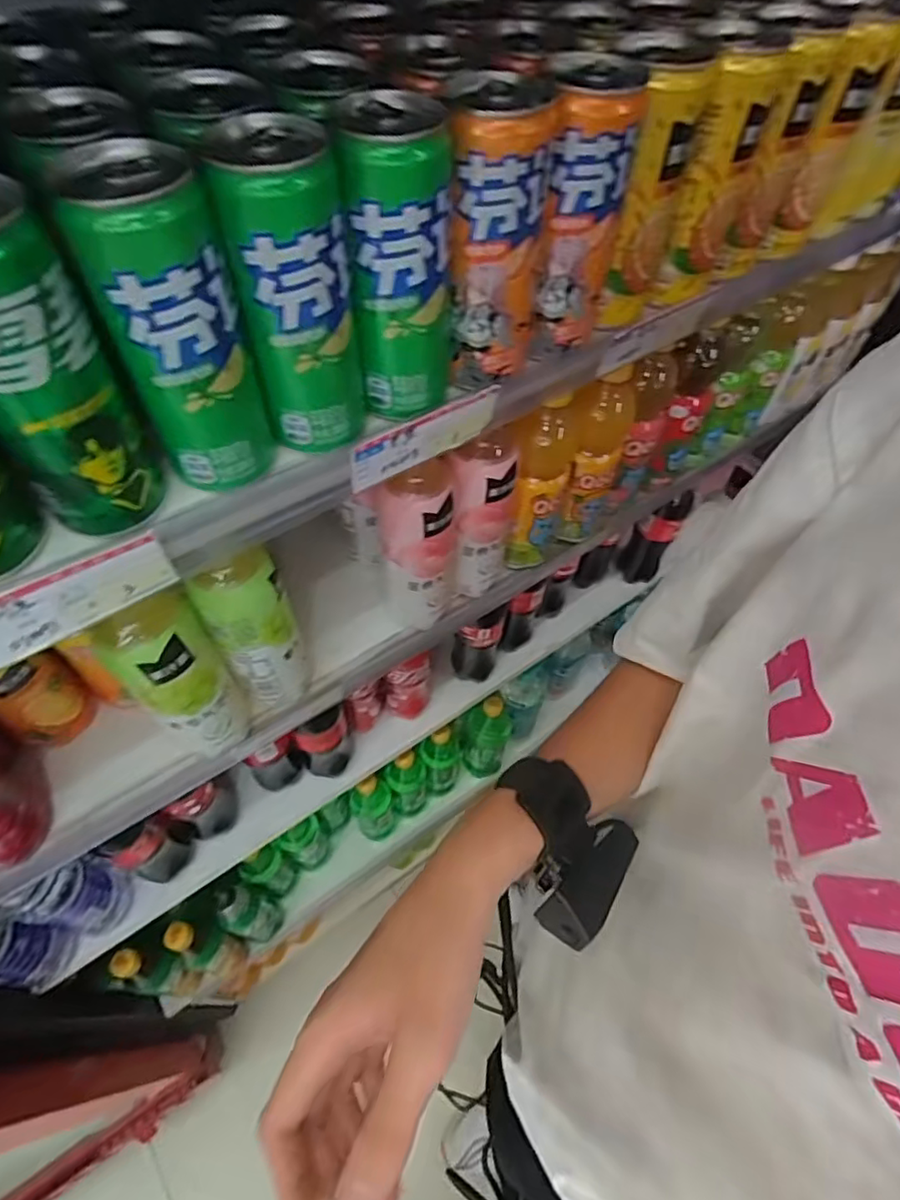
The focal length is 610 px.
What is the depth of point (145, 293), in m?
0.26
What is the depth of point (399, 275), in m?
0.30
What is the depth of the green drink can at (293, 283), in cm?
30.3
